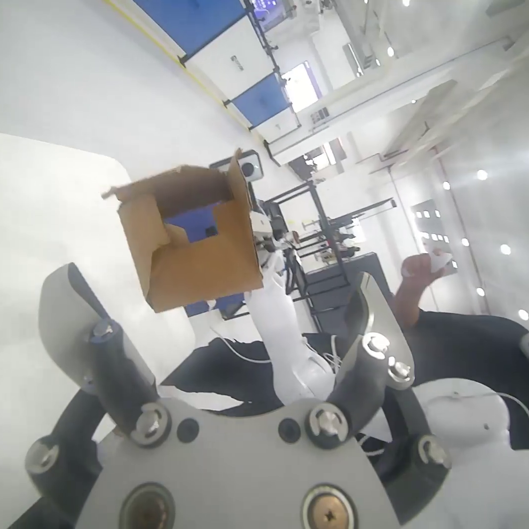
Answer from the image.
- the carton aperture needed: 0.086 m.
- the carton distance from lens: 0.162 m.
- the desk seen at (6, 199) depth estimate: 0.396 m.
